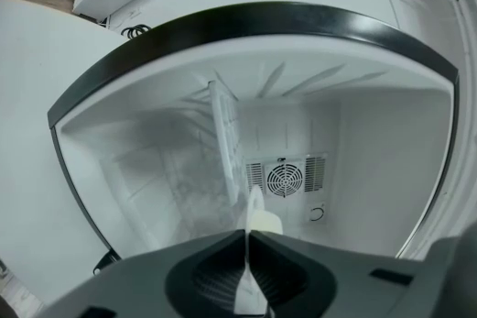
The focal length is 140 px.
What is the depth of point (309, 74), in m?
0.091
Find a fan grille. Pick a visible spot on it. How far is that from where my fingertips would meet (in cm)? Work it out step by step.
Where the fingertips would meet: at (257, 225), depth ≈ 11.0 cm
Fan grille: at (284, 176), depth ≈ 29.4 cm
Ahead = object depth - fingertip depth = 29.4 - 11.0 = 18.4 cm
Right of the fingertips ≈ 7.1 cm
Down from the fingertips ≈ -2.3 cm
Distance = √(ahead² + right² + down²) = √(18.4² + 7.1² + (-2.3)²) = 19.9 cm
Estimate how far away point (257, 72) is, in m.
0.085
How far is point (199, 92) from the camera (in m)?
0.110
